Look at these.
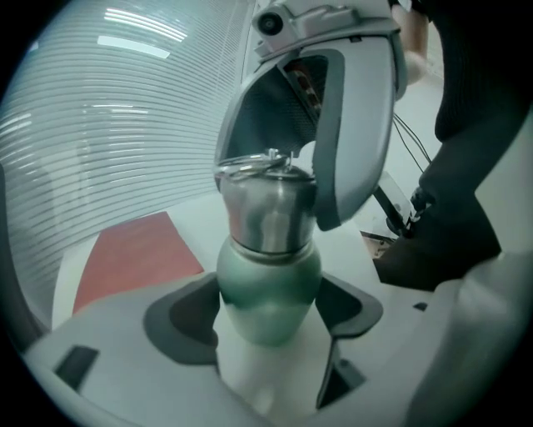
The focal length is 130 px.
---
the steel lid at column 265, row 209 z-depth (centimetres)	5
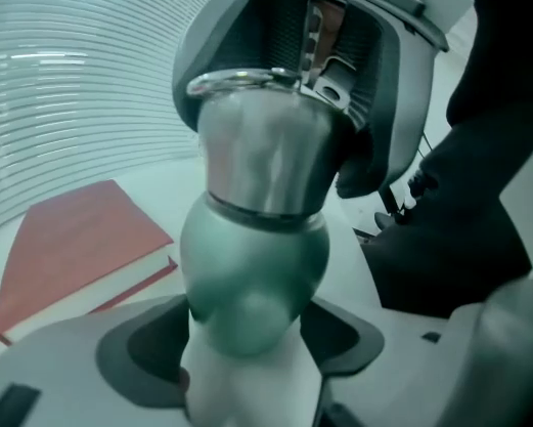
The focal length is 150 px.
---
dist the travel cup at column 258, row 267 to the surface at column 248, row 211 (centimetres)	2
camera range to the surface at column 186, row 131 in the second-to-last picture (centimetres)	38
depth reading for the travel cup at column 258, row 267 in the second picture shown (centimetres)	5
